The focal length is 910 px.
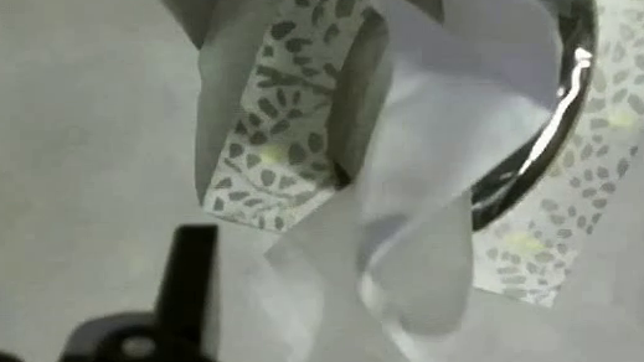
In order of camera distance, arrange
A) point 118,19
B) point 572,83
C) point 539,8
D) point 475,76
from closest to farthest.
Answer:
point 475,76 → point 539,8 → point 572,83 → point 118,19

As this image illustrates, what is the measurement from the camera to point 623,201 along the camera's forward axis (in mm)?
421

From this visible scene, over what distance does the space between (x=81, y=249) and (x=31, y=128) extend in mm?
61

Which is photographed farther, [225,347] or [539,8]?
[225,347]

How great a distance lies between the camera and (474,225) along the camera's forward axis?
25.8 centimetres

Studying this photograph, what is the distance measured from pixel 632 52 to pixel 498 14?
56 mm

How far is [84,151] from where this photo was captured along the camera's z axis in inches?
15.21

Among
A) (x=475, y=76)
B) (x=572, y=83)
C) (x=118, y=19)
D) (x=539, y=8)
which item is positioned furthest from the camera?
(x=118, y=19)

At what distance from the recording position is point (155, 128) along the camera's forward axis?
0.384 m

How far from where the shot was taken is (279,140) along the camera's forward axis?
0.804ft

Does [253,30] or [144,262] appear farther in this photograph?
[144,262]

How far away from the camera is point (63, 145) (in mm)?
384

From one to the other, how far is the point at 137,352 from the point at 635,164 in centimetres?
34.3

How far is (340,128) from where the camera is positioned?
239 millimetres

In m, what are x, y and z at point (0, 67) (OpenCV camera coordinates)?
(-0.131, -0.046, 0.366)

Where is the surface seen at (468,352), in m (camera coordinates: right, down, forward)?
(0.072, 0.084, 0.451)

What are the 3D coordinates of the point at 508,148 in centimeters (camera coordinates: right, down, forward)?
(3.7, -0.7, 18.0)

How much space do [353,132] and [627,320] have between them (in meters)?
0.269

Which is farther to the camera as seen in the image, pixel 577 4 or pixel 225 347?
pixel 225 347

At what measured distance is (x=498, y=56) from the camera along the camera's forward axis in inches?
7.53

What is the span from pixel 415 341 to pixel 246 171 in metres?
0.098

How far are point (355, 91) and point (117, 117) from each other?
0.177m

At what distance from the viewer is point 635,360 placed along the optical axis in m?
0.463
